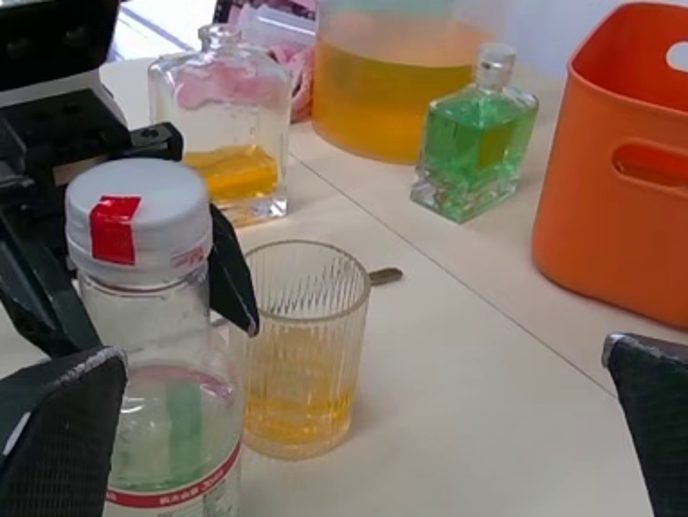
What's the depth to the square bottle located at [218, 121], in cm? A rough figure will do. 50 cm
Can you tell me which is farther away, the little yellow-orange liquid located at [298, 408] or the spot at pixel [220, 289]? the little yellow-orange liquid located at [298, 408]
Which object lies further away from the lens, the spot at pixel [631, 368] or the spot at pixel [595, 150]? the spot at pixel [595, 150]
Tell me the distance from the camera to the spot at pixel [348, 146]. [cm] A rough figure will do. 67 cm
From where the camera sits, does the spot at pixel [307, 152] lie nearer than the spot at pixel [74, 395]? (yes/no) no
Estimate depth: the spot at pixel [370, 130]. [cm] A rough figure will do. 65 cm
